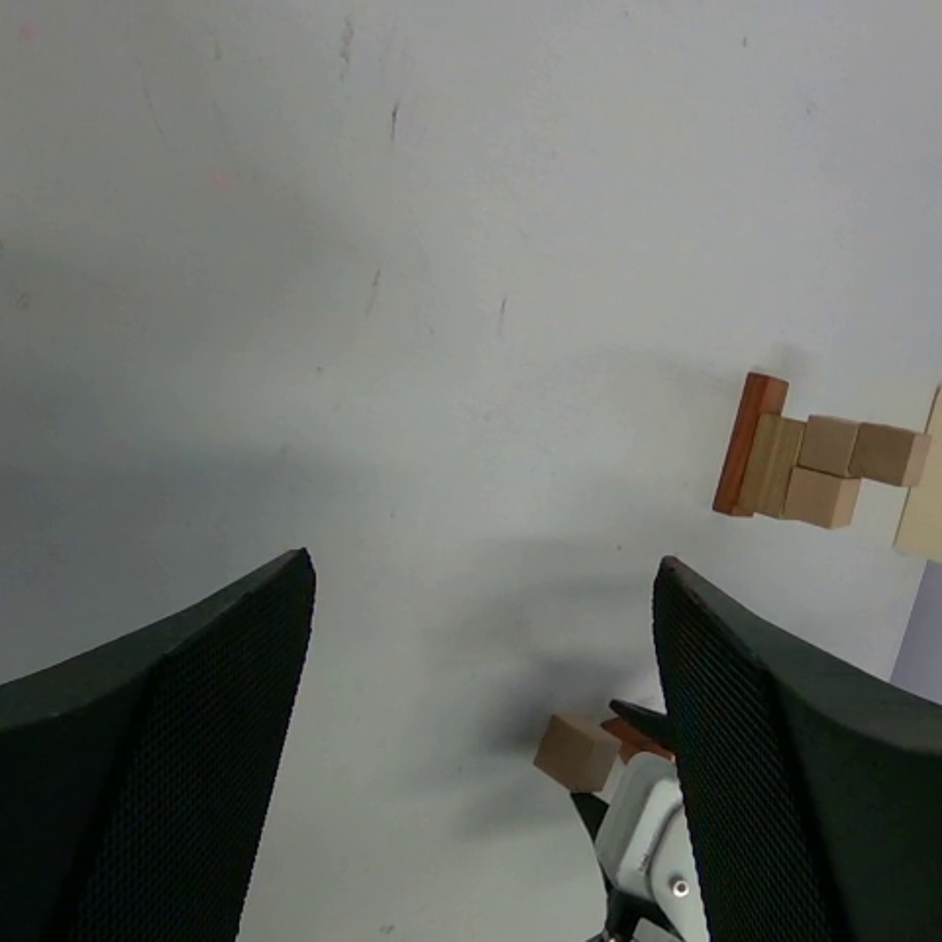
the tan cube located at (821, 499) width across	37 millimeters.
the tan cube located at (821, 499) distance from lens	436 millimeters.
